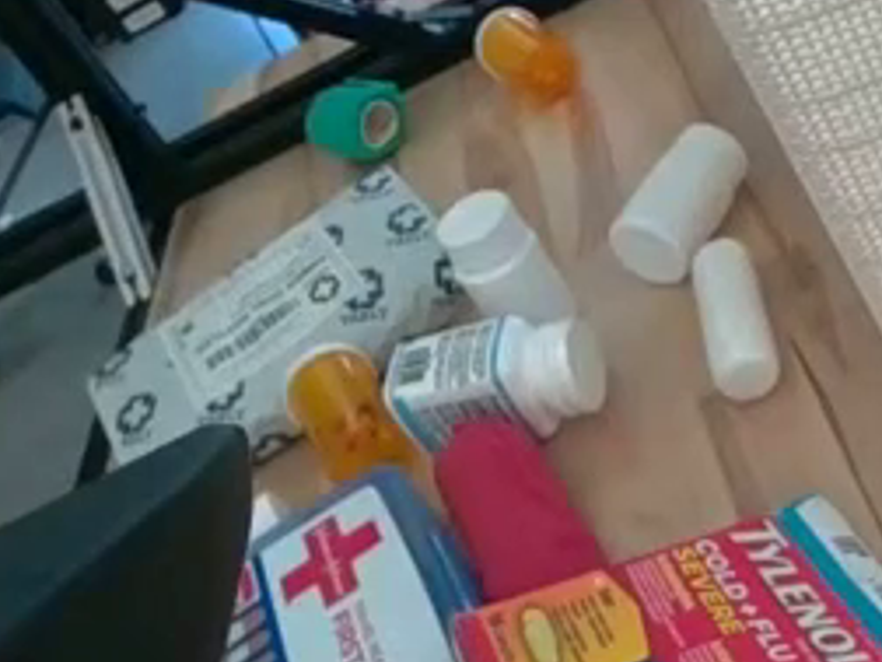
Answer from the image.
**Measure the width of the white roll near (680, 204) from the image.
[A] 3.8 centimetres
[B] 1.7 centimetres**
A

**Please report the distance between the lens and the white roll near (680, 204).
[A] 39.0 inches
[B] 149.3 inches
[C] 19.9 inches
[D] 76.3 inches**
C

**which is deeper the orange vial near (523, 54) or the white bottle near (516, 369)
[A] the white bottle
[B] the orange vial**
B

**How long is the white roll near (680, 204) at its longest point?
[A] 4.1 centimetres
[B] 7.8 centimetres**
B

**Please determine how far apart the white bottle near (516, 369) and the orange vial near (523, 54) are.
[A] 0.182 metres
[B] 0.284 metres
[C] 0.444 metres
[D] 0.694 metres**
B

